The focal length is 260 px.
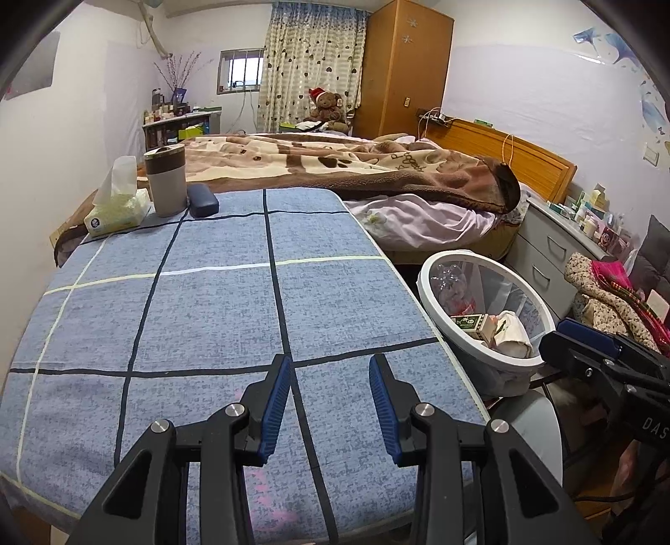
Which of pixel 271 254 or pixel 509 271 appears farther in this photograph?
pixel 509 271

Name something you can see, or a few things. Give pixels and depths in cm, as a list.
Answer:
- checked tablecloth (210, 302): 26.7 cm

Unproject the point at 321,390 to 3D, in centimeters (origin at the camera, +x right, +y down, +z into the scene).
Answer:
(-0.9, 8.1, 20.6)

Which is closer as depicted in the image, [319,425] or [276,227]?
[319,425]

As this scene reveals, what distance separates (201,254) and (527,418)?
19.53 inches

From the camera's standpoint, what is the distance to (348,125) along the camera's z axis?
91.96 inches

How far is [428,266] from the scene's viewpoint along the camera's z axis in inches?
14.14

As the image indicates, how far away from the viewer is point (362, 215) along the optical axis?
0.682m

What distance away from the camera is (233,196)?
0.495 meters

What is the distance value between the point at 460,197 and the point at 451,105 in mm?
1587

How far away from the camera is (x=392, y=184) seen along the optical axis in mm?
722

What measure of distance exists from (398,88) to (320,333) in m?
2.262

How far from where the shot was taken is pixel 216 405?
0.593ft

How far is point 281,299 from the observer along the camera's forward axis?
28.5 centimetres

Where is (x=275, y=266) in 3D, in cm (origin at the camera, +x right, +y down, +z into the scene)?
(-7.4, -3.6, 32.7)

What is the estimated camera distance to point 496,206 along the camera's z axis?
796 mm

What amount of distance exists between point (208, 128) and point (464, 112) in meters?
2.234
